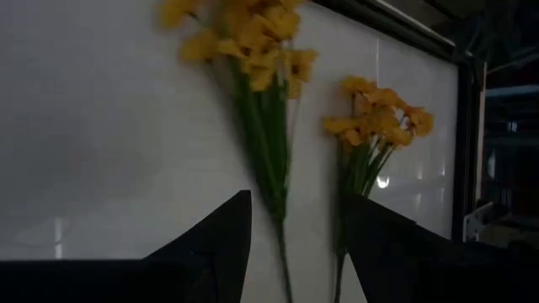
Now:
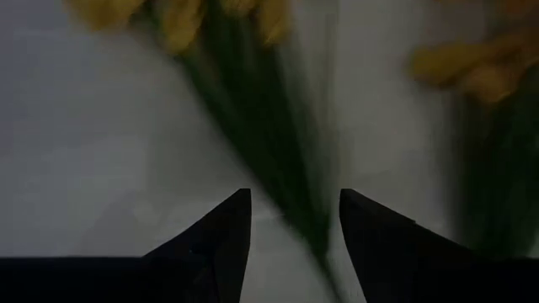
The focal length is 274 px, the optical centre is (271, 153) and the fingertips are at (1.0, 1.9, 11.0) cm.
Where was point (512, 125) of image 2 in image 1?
[358, 157]
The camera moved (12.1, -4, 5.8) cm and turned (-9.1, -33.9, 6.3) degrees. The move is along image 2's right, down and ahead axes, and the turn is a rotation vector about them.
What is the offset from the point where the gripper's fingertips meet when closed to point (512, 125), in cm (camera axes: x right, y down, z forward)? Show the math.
Match in image 1: (358, 157)
Lens distortion: small
With the camera's turn undone = (358, 157) rotated by (9.1, 33.9, -6.3) degrees = (617, 74)
Shift in x = 617 - 512 = 105 px
Pixels from centre = 617 - 271 = 346 px
Depth = (focal length · move right - pixels from centre · move ahead) / shift = (274 · 12.1 - 346 · 5.8) / 105 = (3315.4 - 2006.8) / 105 = 1308.6 / 105 = 12.5 cm
Right of the camera ≈ 11.2 cm
Down from the camera ≈ -1.3 cm
Offset = (right, down, depth) - fingertips = (11.2, -1.3, 12.5) - (1.0, 1.9, 11.0) = (10.2, -3.2, 1.5) cm
Between the fingers? no
